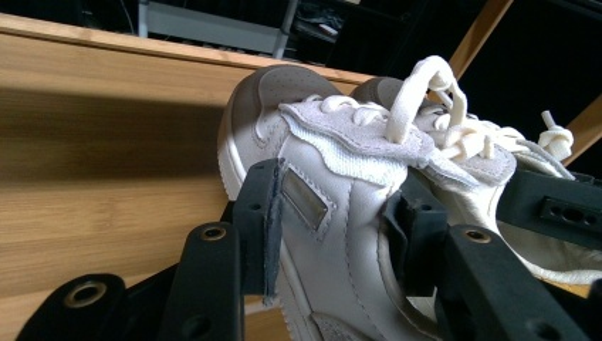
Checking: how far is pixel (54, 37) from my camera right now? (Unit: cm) 20.6
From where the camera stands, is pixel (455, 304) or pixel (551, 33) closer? pixel (455, 304)
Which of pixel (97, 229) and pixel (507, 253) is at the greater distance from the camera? pixel (97, 229)
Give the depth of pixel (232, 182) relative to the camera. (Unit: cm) 13.1
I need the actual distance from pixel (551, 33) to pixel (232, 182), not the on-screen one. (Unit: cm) 111.7
